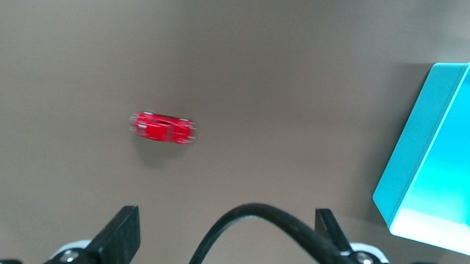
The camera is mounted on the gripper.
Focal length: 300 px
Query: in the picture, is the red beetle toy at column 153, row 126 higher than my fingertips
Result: Yes
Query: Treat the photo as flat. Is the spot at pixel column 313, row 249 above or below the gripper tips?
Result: Below
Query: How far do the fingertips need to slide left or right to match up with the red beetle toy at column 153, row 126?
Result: 151 millimetres to the left
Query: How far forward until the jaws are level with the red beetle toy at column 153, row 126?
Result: About 351 millimetres
